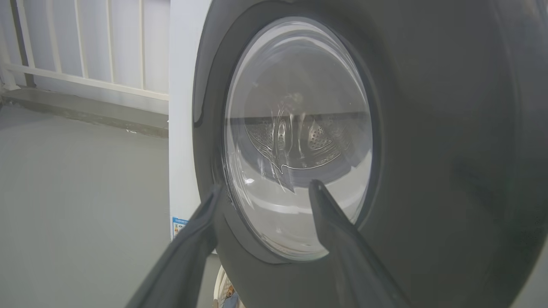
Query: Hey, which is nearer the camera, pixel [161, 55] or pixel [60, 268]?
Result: Pixel [60, 268]
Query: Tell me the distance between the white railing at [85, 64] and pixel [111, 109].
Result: 29.6 cm
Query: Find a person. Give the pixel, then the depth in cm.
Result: This image doesn't seem to have a person in it.
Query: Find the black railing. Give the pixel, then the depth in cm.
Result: I'd need a view that shows the black railing, and this one doesn't.
